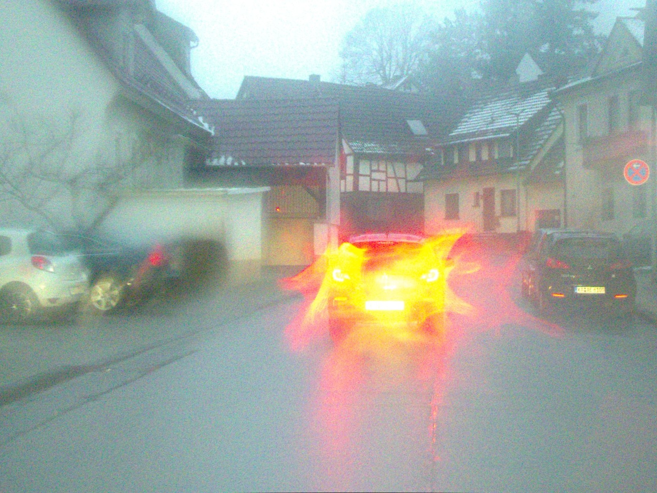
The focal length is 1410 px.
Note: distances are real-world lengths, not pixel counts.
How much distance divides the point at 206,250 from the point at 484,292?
11.8 meters

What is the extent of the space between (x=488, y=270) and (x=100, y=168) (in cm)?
1734

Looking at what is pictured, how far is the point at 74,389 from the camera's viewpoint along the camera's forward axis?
13.1m

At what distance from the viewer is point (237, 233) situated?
109ft

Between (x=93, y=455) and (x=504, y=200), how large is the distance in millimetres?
65318

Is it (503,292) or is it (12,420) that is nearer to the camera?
(12,420)

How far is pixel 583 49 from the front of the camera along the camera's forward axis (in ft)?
108

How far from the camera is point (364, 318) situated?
18.7 m

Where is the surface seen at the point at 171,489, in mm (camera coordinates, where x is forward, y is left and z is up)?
(8227, 913, -1408)

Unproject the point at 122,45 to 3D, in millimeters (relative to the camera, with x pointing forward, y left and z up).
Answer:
(35685, 5207, 5061)

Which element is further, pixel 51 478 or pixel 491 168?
pixel 491 168

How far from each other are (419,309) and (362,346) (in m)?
0.89

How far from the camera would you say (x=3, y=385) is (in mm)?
12876

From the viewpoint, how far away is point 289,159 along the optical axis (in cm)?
4589

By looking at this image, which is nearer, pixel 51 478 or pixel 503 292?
pixel 51 478

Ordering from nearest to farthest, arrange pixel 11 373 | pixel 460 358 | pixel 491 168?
1. pixel 11 373
2. pixel 460 358
3. pixel 491 168

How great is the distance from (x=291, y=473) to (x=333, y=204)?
39.5 meters

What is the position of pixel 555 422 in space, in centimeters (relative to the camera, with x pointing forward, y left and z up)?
(1124, -182, -140)

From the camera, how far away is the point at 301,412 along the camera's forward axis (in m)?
11.6

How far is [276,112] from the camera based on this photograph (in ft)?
156

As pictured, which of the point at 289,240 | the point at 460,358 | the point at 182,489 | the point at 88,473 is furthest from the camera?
the point at 289,240

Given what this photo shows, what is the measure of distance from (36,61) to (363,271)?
1772 cm

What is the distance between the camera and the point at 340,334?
1865 cm
